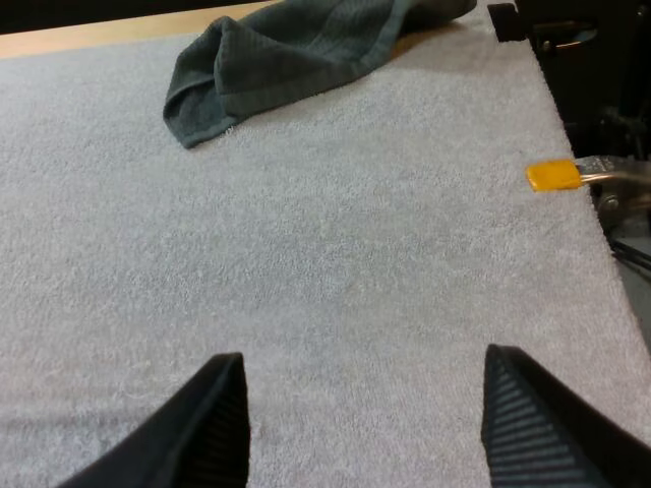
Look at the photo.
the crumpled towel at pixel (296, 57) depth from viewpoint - 54 centimeters
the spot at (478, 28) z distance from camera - 58 centimeters
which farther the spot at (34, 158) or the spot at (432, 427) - The spot at (34, 158)
